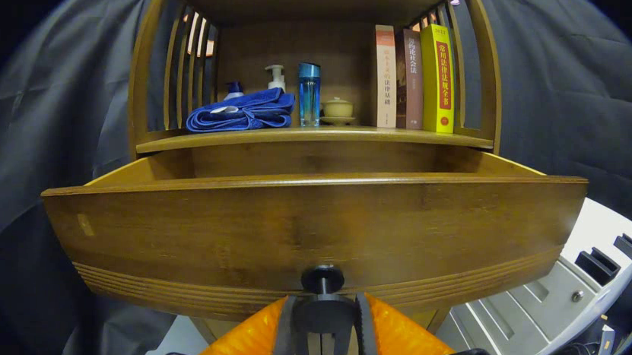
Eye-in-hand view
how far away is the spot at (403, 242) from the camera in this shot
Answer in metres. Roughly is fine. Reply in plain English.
Looking through the camera, the spot at (403, 242) is about 0.14 metres away.
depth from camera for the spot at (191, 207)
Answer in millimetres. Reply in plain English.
The spot at (191, 207) has a depth from the camera of 131 millimetres.
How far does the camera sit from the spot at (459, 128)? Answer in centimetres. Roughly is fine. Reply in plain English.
The spot at (459, 128) is at a depth of 40 centimetres.
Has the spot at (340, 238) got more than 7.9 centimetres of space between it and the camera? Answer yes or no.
Yes.
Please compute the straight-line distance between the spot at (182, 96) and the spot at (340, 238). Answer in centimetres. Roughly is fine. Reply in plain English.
The spot at (340, 238) lies at a distance from the spot at (182, 96) of about 47 centimetres.
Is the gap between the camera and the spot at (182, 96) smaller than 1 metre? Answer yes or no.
Yes.
